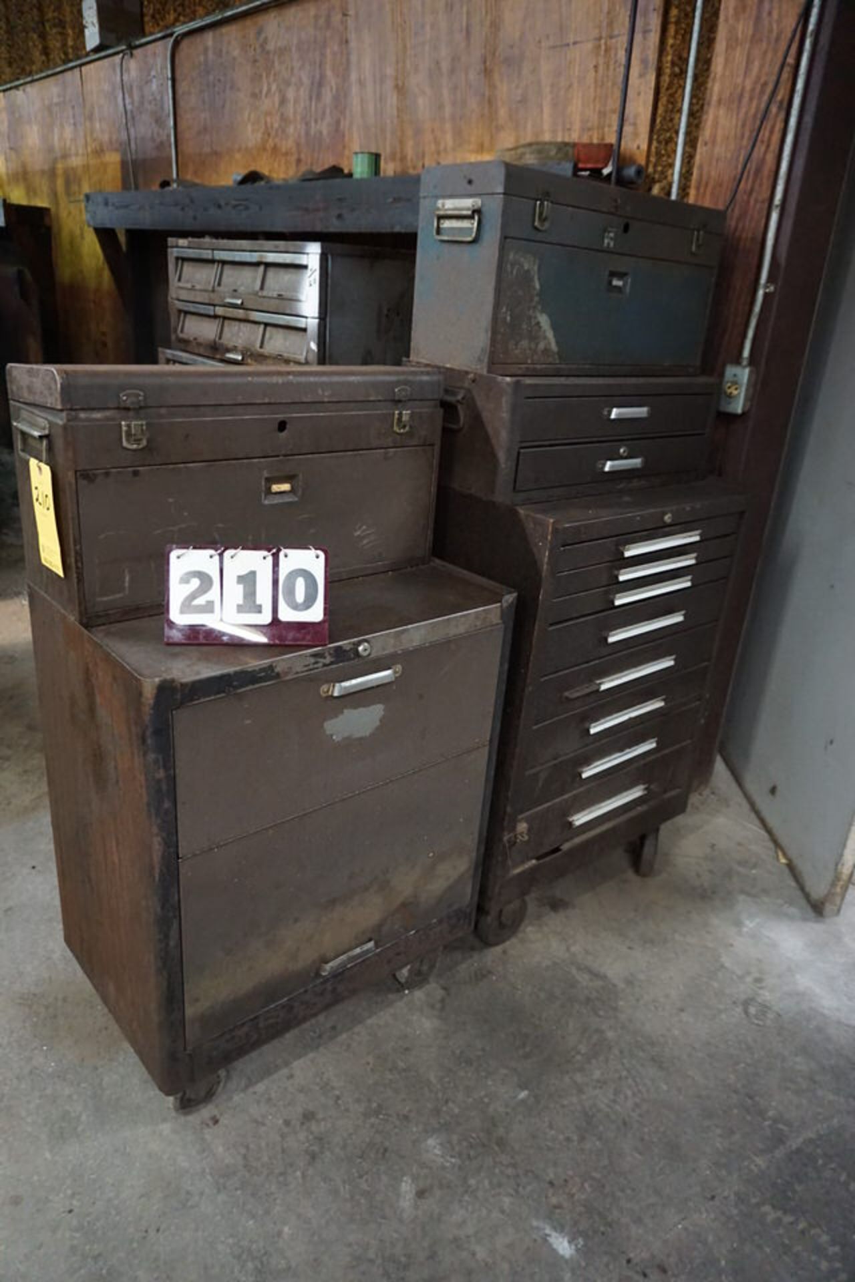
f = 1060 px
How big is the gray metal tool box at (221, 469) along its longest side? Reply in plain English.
My estimate is 0.65m.
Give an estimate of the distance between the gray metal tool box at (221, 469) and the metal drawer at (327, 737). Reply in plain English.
Looks like 0.46m.
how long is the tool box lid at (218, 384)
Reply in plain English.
I'd say 0.66m.
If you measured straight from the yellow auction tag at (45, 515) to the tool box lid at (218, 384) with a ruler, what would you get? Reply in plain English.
Roughly 0.33m.
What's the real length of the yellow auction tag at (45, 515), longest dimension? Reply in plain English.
I'd say 0.18m.
